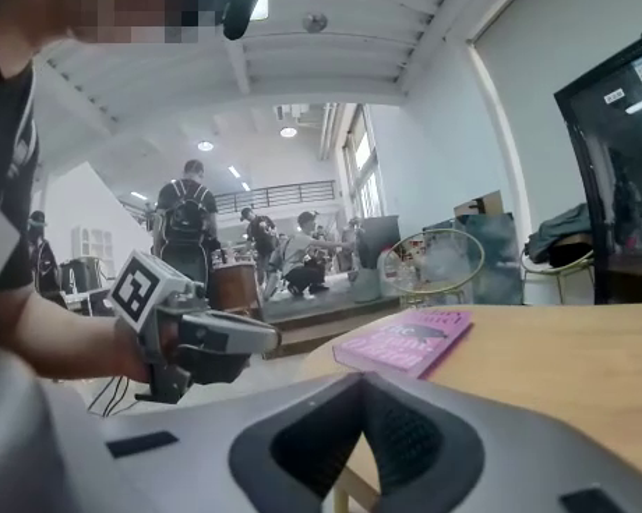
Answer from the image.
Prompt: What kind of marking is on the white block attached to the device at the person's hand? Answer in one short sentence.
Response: It has a black and white square fiducial-style marker on it.

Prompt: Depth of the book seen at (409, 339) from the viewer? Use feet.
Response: Approximately 1.0 feet.

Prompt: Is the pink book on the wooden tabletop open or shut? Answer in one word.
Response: Shut

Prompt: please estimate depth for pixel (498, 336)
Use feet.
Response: Roughly 0.9 feet from the viewpoint.

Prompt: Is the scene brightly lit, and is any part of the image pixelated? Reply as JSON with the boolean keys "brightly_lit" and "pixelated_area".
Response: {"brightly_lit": true, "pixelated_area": true}

